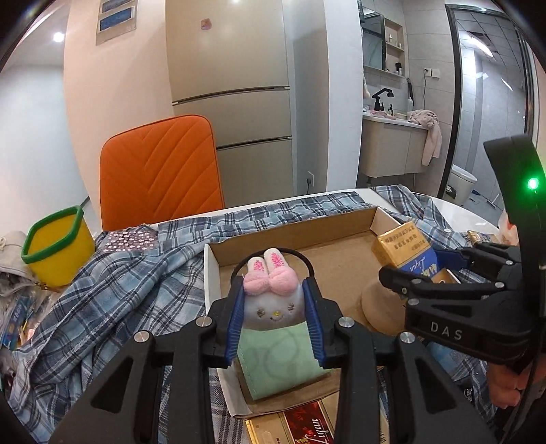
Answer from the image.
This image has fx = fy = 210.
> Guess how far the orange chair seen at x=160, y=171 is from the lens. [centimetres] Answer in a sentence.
Seen from the camera, the orange chair seen at x=160, y=171 lies at a depth of 40 centimetres.
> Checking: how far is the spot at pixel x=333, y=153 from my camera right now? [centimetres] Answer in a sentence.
Along the camera's viewing axis, the spot at pixel x=333, y=153 is 112 centimetres out.
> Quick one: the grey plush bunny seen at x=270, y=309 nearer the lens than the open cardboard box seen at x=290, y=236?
Yes.
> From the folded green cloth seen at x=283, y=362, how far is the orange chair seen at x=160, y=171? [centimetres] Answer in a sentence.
The segment joining the folded green cloth seen at x=283, y=362 and the orange chair seen at x=160, y=171 has a length of 43 centimetres.
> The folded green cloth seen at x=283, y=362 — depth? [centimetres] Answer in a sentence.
In camera coordinates, the folded green cloth seen at x=283, y=362 has a depth of 15 centimetres.
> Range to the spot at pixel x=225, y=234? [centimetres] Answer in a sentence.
The estimated depth of the spot at pixel x=225, y=234 from the camera is 30 centimetres.
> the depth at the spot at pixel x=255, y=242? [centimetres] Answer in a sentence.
Seen from the camera, the spot at pixel x=255, y=242 lies at a depth of 25 centimetres.
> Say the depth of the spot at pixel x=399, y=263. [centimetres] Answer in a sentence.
From the viewpoint of this photo, the spot at pixel x=399, y=263 is 15 centimetres away.
